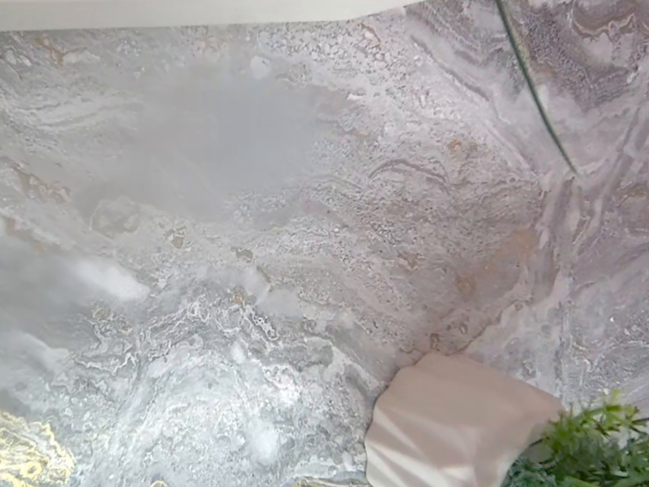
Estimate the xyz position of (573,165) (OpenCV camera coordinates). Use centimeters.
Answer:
(14.3, -4.4, 37.7)

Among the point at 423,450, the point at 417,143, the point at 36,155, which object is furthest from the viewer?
the point at 417,143

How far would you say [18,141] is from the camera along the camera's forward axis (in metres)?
0.218

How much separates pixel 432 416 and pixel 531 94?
0.589 feet

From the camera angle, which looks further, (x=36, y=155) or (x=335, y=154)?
(x=335, y=154)

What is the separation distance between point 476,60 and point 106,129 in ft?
0.667

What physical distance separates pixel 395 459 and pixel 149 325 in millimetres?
141

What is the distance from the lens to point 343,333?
30.9cm

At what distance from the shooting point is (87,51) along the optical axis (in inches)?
8.98

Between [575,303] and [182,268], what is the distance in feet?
0.839

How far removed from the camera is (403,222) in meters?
0.319

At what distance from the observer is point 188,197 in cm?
25.8

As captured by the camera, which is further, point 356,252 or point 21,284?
point 356,252

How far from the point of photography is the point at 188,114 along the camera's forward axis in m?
0.253

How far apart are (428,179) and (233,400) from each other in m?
0.150

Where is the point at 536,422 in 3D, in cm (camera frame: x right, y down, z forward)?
(8.9, 7.2, 27.2)

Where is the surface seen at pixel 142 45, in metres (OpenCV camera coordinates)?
(-0.079, -0.080, 0.239)

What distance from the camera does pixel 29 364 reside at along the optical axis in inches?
9.02

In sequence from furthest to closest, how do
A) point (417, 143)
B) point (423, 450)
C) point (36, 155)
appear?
point (417, 143) > point (423, 450) > point (36, 155)

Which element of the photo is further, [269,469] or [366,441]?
[366,441]

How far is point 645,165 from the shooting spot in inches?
16.12

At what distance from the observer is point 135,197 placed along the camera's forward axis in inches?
9.64

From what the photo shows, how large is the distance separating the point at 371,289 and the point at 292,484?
104 millimetres
